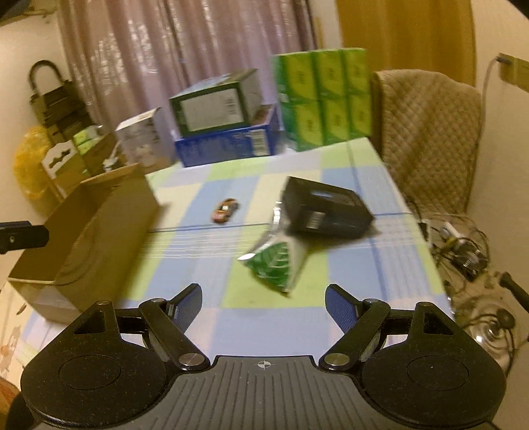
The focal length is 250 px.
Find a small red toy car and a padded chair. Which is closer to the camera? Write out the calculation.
Small red toy car: pixel (225, 210), depth ≈ 47.5 cm
Padded chair: pixel (429, 139), depth ≈ 64.1 cm
Comparison: 47.5 < 64.1
Closer to the camera: small red toy car
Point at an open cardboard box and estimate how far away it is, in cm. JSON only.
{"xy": [99, 225], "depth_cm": 34.5}
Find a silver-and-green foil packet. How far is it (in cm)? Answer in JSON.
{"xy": [277, 261], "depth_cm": 33.9}
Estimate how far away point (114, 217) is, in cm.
38.7
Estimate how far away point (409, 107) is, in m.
0.598
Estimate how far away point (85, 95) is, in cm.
146.1
